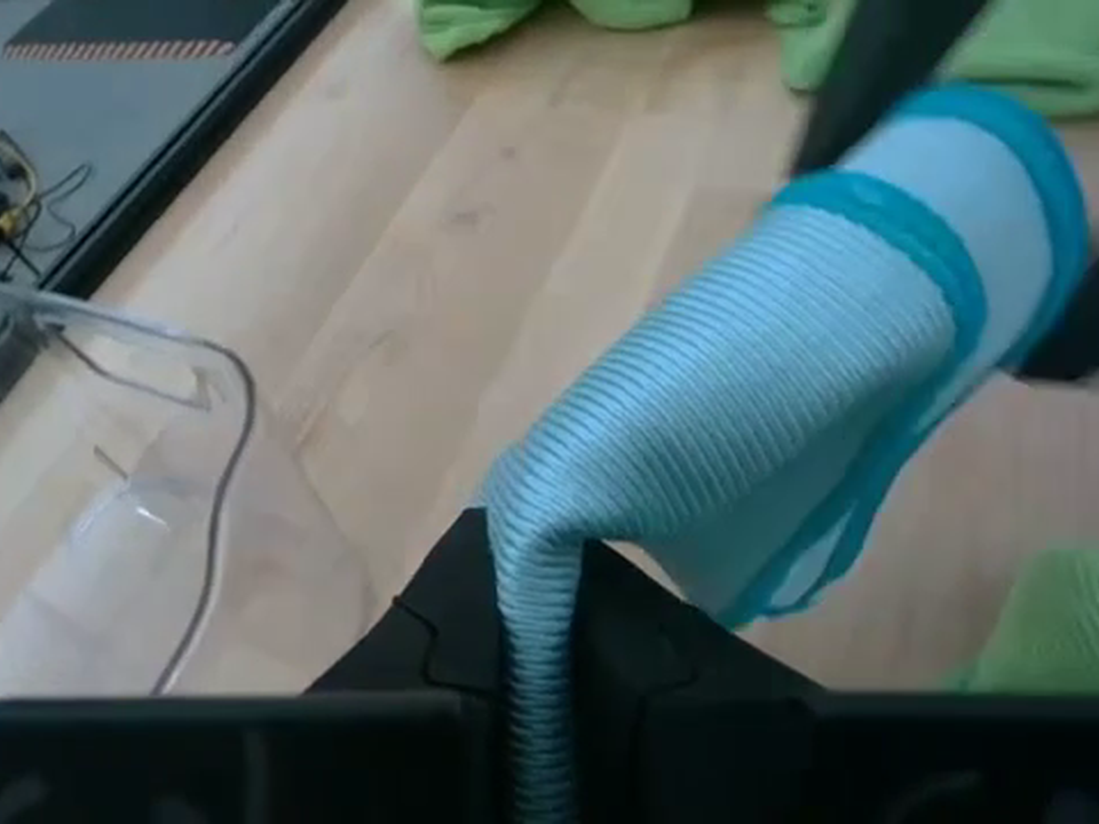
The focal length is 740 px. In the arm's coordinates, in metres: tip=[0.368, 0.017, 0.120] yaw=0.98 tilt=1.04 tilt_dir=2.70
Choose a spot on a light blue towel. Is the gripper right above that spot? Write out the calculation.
Light blue towel: at (720, 449)
Where the gripper would land: (516, 547)
Error right in the image ≈ 0.027 m
Error up in the image ≈ -0.005 m, ignoring height (the point only appears above the landing spot because of the viewpoint)
Image right, in the arm's axes = (cos(yaw), sin(yaw)) = (cos(0.98), sin(0.98)) = (0.557, 0.830)
Image up, in the arm's axes = (-sin(yaw), cos(yaw)) = (-0.830, 0.557)
Move = error right × image right + error up × image up = 0.027 × (0.557, 0.830) + (-0.005) × (-0.830, 0.557) = (0.019, 0.020) m
New position = tip + move = (0.368, 0.017) + (0.019, 0.020) = (0.387, 0.037) m
Length of the move = √(0.019² + 0.020²) = 0.028 m
Lined up (within 0.02 m)? 0.028 ≥ 0.02, so no
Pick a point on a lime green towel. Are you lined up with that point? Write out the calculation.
Lime green towel: at (1054, 49)
Where the gripper would land: (516, 547)
Error right in the image ≈ 0.211 m
Error up in the image ≈ 0.238 m
Image right, in the arm's axes = (cos(yaw), sin(yaw)) = (cos(0.98), sin(0.98)) = (0.557, 0.830)
Image up, in the arm's axes = (-sin(yaw), cos(yaw)) = (-0.830, 0.557)
Move = error right × image right + error up × image up = 0.211 × (0.557, 0.830) + 0.238 × (-0.830, 0.557) = (-0.080, 0.308) m
New position = tip + move = (0.368, 0.017) + (-0.080, 0.308) = (0.288, 0.325) m
Length of the move = √((-0.080)² + 0.308²) = 0.318 m
Lined up (within 0.02 m)? 0.318 ≥ 0.02, so no
